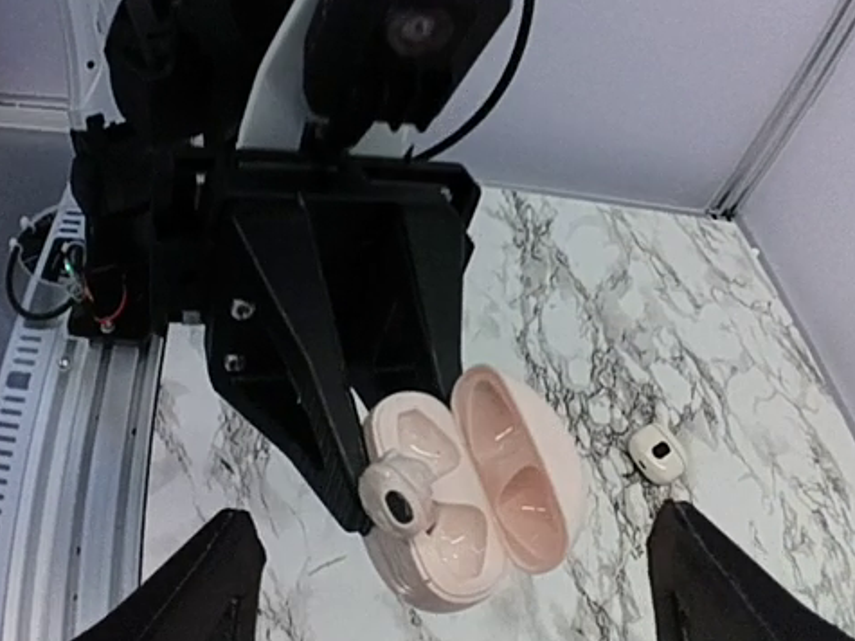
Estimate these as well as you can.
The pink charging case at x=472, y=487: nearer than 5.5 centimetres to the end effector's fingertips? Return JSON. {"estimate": true}
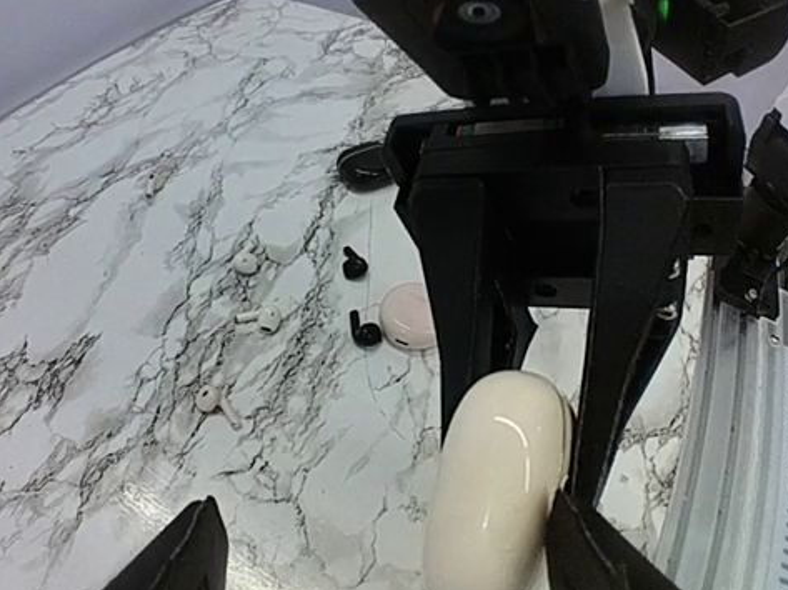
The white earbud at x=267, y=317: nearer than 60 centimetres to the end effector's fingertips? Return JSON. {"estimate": true}
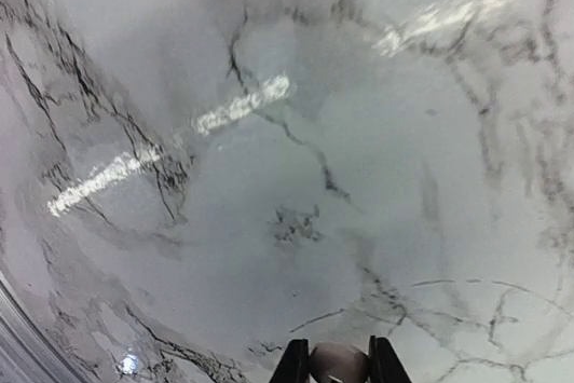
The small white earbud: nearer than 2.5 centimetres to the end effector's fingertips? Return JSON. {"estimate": true}
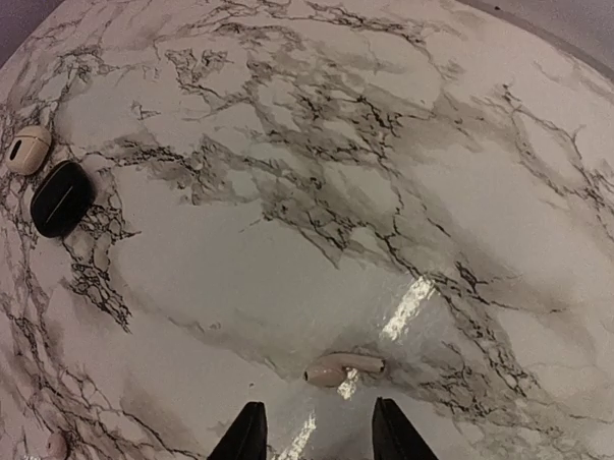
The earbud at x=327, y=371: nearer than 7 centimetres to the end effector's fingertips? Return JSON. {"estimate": true}
